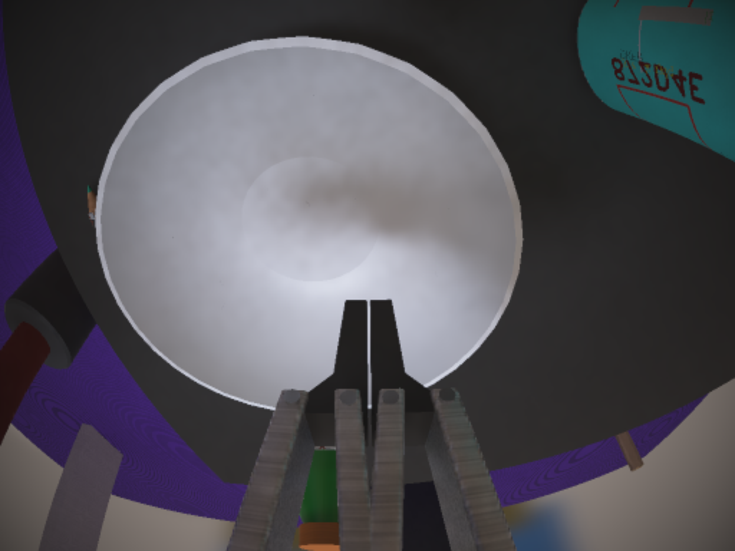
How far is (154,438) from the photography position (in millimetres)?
1881

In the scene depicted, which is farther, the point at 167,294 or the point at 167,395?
the point at 167,395

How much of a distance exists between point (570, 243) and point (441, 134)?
136mm

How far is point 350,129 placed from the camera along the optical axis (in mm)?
138

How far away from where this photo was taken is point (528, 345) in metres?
0.249

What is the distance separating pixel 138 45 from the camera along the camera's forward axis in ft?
0.362

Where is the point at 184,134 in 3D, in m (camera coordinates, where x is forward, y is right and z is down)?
(0.113, -0.074, -0.057)

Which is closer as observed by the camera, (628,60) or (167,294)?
(628,60)

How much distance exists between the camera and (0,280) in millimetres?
1030

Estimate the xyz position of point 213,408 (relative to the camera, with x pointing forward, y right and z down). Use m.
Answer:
(0.280, -0.148, 0.127)

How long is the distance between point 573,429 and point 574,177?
381 mm

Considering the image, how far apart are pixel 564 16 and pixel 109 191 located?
0.222 meters

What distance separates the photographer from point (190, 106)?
3.90 inches

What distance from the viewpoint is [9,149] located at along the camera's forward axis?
69.8cm

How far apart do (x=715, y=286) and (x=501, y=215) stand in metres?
0.367

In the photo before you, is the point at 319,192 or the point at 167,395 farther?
the point at 167,395

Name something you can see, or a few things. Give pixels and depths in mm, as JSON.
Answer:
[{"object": "bowl", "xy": [305, 215], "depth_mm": 170}, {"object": "can", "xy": [655, 69], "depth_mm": 77}]

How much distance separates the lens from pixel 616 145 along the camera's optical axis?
153 millimetres
